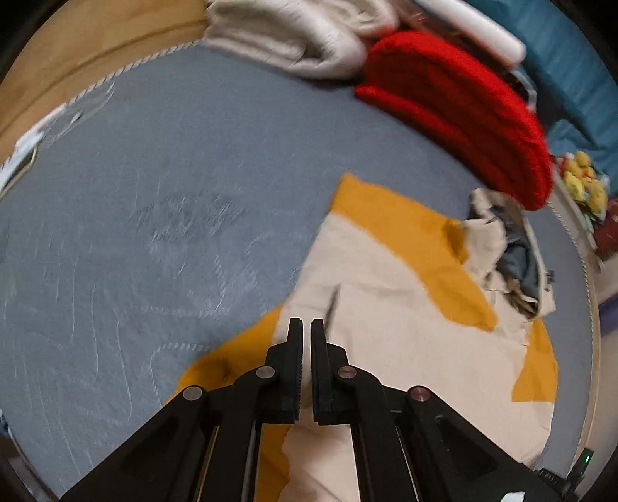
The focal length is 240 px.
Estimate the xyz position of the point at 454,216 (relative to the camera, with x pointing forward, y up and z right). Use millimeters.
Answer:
(357, 79, 257)

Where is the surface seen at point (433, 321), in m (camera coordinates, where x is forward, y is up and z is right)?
(0.218, -0.062, 0.131)

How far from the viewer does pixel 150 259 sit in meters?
0.206

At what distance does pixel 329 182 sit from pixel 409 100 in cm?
34.5

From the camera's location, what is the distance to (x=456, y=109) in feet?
1.180

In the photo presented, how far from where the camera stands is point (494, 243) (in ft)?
0.809

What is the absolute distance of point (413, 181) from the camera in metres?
0.367

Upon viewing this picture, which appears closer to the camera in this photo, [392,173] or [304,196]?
[304,196]

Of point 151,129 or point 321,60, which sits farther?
point 321,60

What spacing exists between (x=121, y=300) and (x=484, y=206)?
2.057 feet

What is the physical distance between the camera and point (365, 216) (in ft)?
0.810

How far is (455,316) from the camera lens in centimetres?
22.9

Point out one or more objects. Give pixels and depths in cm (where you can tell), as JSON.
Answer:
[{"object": "folded red knit", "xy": [459, 112], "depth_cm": 36.0}, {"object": "soft toy", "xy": [587, 183]}, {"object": "grey-blue quilted mat", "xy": [162, 216], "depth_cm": 23.0}]

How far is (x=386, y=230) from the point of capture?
0.798ft

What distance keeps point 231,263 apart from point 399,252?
0.554 ft

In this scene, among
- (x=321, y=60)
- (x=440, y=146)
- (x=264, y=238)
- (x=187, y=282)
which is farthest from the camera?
(x=440, y=146)

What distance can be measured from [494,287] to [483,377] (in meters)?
0.143

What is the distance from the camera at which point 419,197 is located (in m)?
0.351
